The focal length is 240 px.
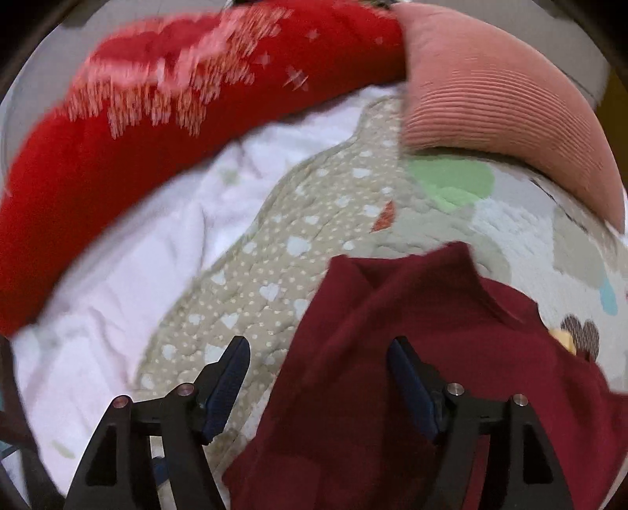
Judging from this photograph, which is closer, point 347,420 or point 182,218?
point 347,420

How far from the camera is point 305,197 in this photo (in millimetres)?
194

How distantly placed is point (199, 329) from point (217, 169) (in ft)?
0.541

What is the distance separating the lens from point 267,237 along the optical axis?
176 mm

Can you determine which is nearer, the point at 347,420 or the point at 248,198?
the point at 347,420

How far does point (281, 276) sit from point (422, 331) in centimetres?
9.8

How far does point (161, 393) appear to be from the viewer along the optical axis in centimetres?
13.1

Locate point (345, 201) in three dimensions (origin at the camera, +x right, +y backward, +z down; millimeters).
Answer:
(25, -193, -64)

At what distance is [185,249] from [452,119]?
0.257m

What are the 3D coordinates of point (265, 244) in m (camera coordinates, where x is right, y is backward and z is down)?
(-0.037, -0.175, -0.025)

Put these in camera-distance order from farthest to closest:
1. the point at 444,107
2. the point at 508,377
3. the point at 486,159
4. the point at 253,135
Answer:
the point at 253,135 > the point at 486,159 > the point at 444,107 > the point at 508,377

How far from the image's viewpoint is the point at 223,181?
217 mm

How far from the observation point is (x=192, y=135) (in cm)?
18.9

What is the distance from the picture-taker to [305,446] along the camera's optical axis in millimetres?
107

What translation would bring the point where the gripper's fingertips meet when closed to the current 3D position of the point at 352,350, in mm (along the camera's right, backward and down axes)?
(18, 7, 1)

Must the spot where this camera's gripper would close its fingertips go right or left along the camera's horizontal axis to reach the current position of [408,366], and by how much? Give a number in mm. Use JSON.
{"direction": "right", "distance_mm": 37}

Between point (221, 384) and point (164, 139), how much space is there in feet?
0.735

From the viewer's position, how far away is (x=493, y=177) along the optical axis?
18.0cm

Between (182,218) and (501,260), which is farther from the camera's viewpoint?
(182,218)

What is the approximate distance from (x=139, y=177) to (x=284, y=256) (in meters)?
0.176

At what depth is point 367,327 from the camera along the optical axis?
0.404 ft

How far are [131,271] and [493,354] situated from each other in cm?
30.6

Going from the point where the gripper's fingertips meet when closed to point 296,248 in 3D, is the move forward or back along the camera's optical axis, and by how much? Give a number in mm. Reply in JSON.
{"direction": "forward", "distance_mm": 45}

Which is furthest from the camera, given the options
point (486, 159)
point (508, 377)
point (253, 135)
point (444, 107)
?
point (253, 135)

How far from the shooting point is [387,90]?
0.284m

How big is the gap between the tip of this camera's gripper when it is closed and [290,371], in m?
0.021

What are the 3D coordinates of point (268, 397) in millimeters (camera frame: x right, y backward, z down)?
(-28, -133, 73)
